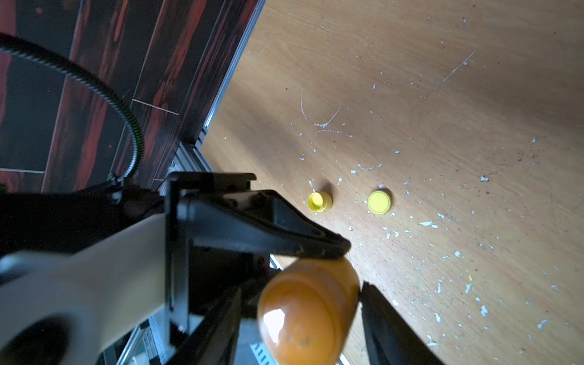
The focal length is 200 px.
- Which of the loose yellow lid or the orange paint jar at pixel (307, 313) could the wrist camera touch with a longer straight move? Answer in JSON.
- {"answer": "the loose yellow lid"}
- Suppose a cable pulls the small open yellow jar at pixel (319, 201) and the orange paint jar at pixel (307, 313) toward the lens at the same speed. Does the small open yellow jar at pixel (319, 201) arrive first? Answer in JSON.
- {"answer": "no"}
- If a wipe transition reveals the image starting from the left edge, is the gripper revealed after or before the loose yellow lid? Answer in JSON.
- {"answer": "before"}
